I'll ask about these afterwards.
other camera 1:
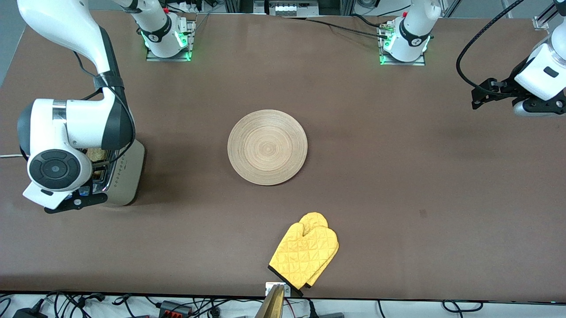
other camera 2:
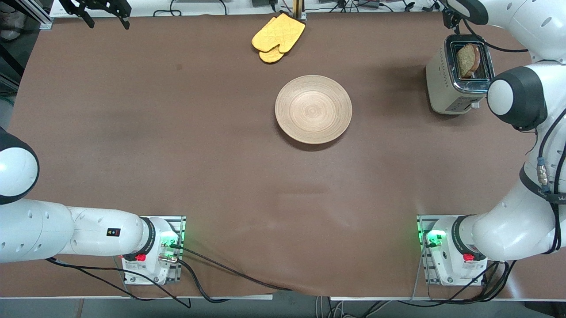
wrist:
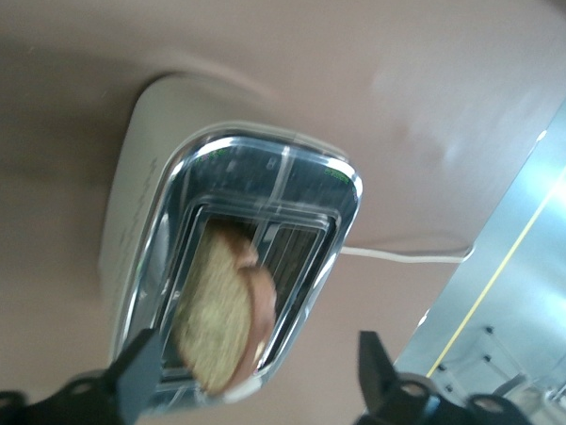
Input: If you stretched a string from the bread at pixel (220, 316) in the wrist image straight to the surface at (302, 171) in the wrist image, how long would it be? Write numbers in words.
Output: four inches
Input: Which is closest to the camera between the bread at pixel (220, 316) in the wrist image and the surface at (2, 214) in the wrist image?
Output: the bread at pixel (220, 316) in the wrist image
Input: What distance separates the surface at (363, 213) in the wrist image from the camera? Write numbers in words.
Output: twenty-two inches
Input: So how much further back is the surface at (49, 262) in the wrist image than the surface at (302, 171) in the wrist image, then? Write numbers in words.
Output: six inches
